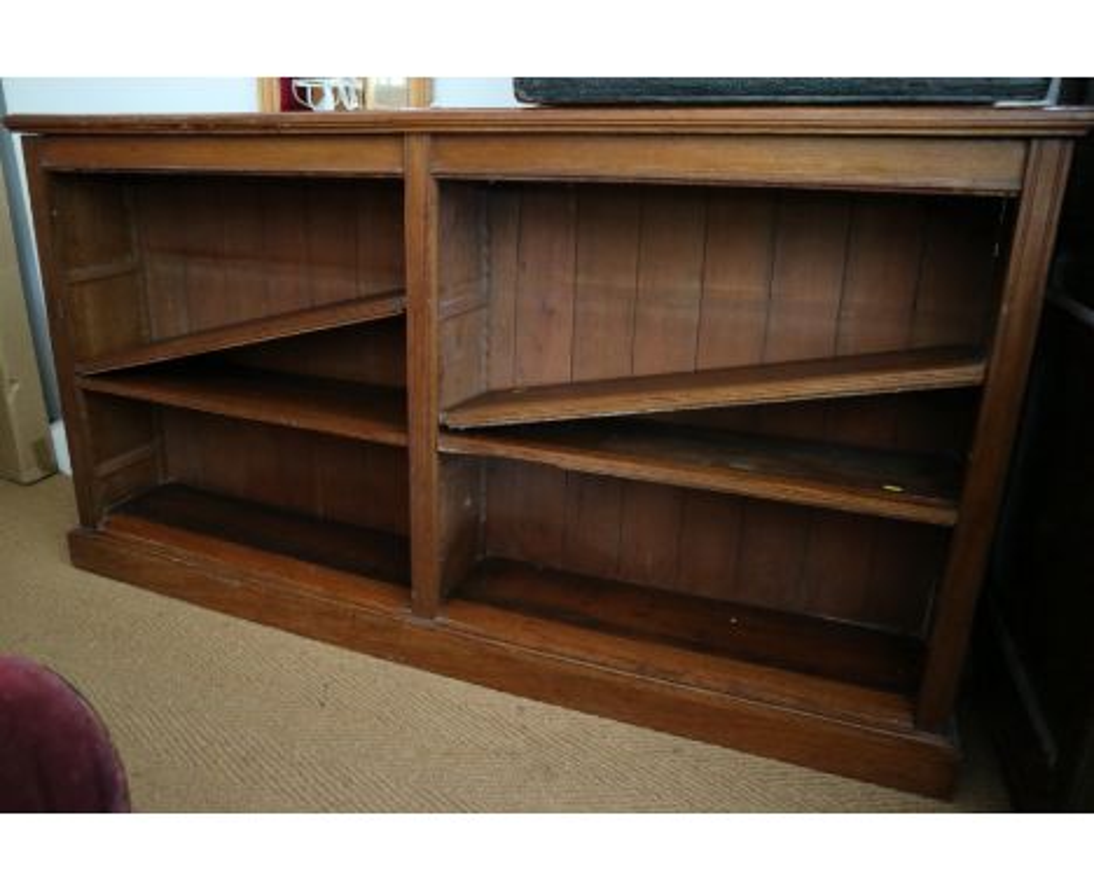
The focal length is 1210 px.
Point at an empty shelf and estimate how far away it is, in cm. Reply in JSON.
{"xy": [723, 386], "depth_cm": 176.4}
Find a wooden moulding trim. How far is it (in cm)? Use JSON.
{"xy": [531, 669], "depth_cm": 196.6}
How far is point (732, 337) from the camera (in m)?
1.936
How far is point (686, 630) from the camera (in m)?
1.995
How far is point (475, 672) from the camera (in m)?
2.013
